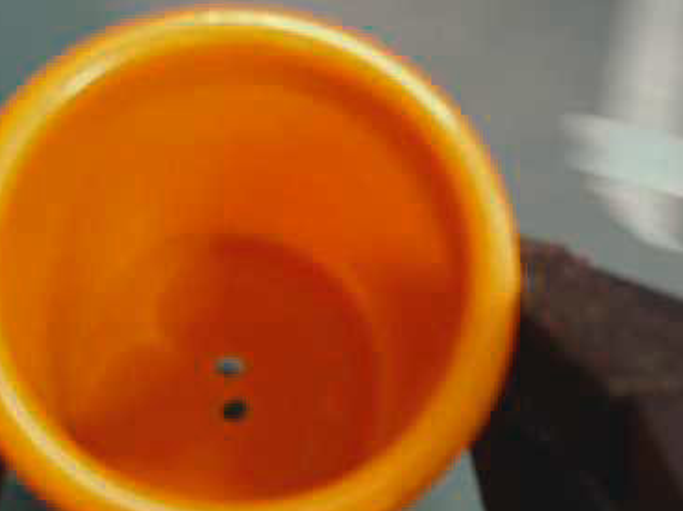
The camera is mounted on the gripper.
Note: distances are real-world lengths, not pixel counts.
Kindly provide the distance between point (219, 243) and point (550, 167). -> About 2.6 in
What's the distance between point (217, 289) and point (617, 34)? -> About 3.7 in
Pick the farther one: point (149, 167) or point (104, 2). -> Point (104, 2)
